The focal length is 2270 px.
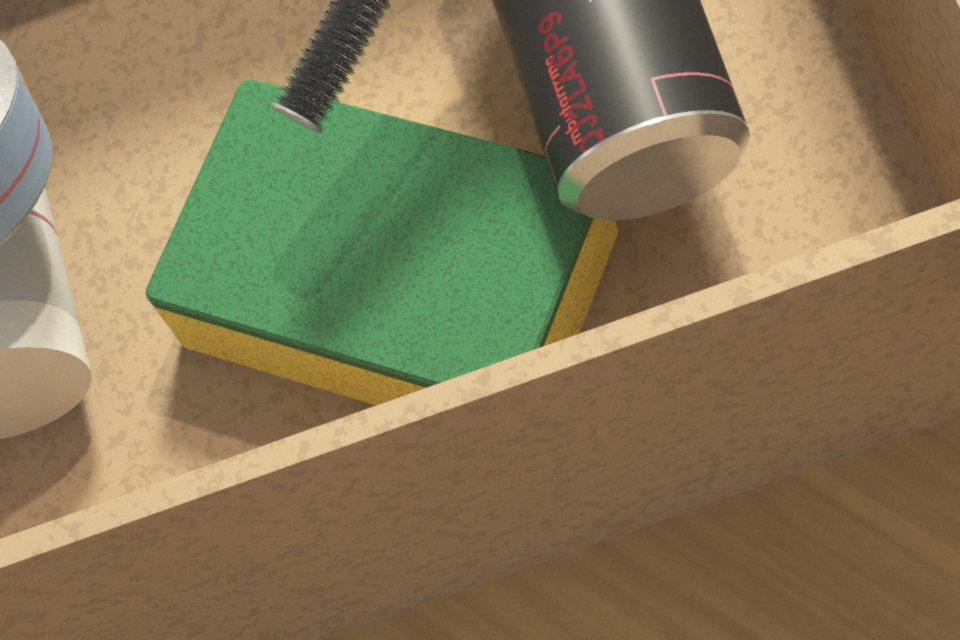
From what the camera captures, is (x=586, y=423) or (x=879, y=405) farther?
(x=879, y=405)

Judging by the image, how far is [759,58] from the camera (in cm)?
67.3

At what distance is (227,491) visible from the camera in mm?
521

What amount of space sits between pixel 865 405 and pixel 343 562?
0.14 m

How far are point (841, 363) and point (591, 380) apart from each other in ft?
0.24

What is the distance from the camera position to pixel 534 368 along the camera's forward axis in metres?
0.52

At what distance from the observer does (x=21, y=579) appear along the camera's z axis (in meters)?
0.53

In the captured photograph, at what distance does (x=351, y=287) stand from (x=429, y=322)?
0.082ft

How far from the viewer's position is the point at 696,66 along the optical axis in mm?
586

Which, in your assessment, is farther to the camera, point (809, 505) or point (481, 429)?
point (809, 505)

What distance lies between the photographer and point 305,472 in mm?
525

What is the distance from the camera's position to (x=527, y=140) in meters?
0.68

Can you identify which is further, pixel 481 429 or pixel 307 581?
pixel 307 581

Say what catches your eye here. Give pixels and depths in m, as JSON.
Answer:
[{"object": "sponge", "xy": [372, 251], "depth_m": 0.628}]

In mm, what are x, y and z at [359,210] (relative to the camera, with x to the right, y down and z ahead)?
(-34, -31, 634)

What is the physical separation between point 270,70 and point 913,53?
0.20 m

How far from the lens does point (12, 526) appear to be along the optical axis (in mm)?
654

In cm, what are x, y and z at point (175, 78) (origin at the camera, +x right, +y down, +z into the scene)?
(-9.5, -7.5, 70.6)
